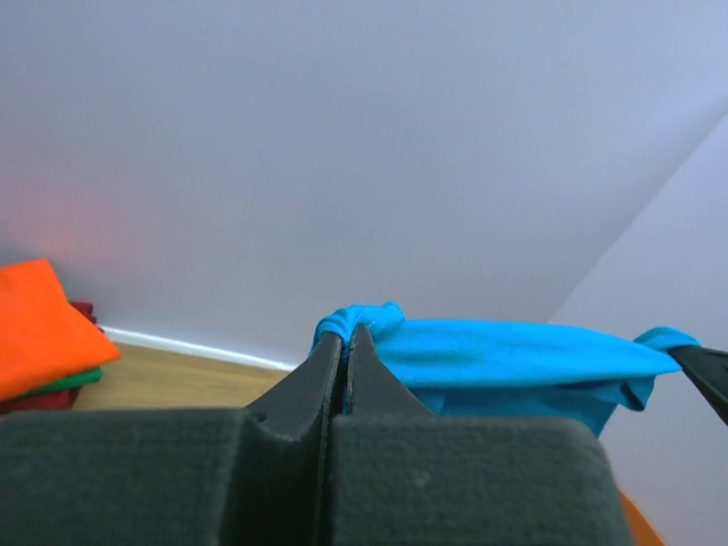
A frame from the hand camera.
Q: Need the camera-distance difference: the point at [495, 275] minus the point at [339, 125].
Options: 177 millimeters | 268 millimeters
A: 268 millimeters
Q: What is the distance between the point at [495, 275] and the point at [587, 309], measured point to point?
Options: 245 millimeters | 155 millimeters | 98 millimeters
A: 245 millimeters
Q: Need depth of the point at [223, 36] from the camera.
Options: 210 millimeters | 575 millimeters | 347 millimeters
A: 575 millimeters
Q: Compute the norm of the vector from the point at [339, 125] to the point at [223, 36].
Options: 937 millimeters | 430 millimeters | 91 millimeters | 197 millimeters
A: 197 millimeters
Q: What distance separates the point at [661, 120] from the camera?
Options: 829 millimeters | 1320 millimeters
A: 829 millimeters
